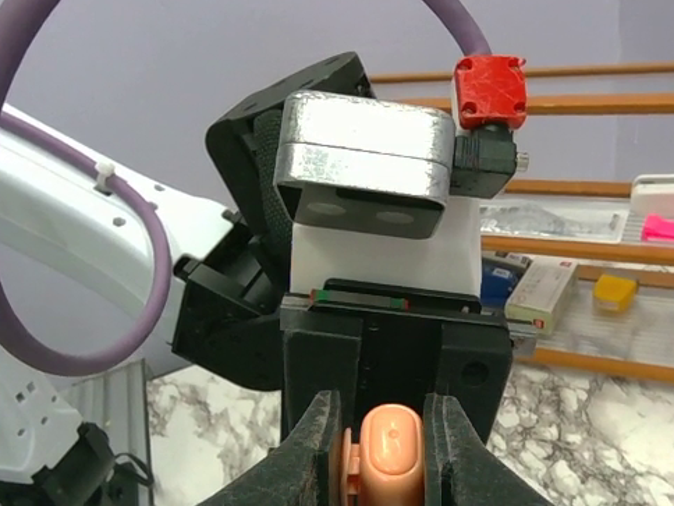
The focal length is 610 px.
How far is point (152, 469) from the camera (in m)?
0.633
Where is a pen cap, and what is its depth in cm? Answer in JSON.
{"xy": [386, 501], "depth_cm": 11.9}
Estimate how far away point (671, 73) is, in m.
0.524
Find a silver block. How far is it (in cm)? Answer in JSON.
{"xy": [366, 149], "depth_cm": 13.7}
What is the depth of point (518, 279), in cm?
69.9
